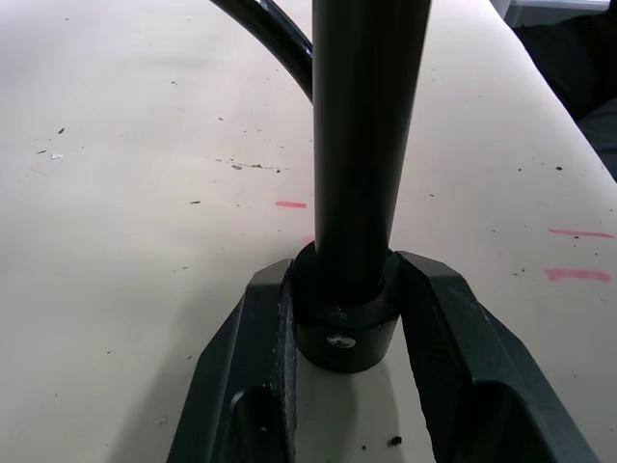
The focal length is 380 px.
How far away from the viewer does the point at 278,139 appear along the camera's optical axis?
0.536ft

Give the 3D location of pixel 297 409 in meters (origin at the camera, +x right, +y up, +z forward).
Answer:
(-0.003, -0.043, 0.091)

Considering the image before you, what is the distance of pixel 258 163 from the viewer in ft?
0.50

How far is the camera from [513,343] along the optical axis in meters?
0.06

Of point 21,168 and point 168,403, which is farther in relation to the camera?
point 21,168

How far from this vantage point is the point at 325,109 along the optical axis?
0.06 meters

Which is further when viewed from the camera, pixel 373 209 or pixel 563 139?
pixel 563 139

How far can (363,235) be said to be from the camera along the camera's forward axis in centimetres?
7.3

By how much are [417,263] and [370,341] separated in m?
0.02

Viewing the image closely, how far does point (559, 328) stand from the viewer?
0.11 meters

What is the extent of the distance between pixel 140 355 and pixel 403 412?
67 millimetres

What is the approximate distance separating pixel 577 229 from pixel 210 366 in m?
0.14

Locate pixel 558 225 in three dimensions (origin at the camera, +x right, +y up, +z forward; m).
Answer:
(0.089, 0.002, 0.137)

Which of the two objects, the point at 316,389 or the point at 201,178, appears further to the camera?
the point at 201,178

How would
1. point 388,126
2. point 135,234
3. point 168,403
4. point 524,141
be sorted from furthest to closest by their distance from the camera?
point 524,141 → point 135,234 → point 168,403 → point 388,126

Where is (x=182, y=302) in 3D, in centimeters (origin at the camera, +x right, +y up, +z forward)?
(-3.6, -2.0, 10.8)

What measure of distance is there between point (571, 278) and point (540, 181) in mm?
49

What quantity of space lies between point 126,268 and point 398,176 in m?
0.09

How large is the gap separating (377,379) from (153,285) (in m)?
0.07

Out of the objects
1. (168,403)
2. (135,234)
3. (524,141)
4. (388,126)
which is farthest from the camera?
(524,141)

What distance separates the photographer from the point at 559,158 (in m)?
0.17

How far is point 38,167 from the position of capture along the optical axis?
14.8cm

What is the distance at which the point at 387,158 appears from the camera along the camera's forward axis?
0.06 meters
